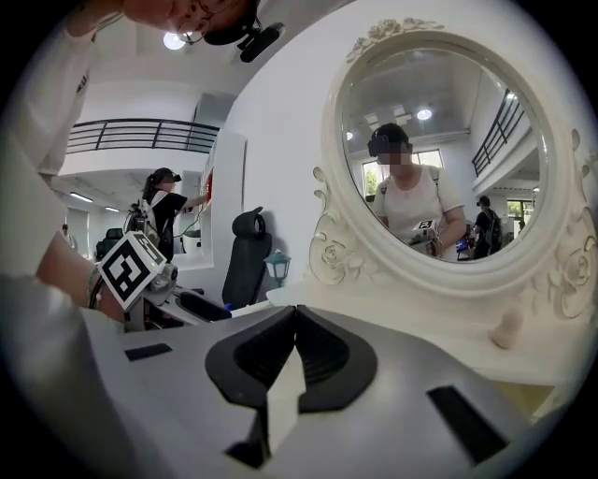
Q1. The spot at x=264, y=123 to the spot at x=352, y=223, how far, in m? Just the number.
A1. 1.039

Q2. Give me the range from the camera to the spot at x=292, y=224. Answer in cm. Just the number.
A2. 60.5

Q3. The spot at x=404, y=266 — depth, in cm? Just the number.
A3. 20.8

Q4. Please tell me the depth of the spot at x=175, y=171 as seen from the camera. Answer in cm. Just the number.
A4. 220.2

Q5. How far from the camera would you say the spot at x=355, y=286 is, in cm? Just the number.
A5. 29.1

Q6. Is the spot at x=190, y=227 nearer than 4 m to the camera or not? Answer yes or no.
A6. yes

